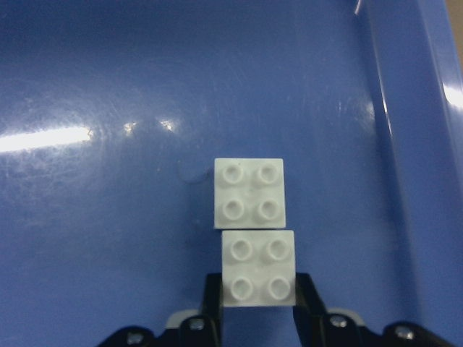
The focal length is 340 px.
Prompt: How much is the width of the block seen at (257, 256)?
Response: 3.1 cm.

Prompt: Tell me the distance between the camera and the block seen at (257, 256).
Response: 14.6 cm.

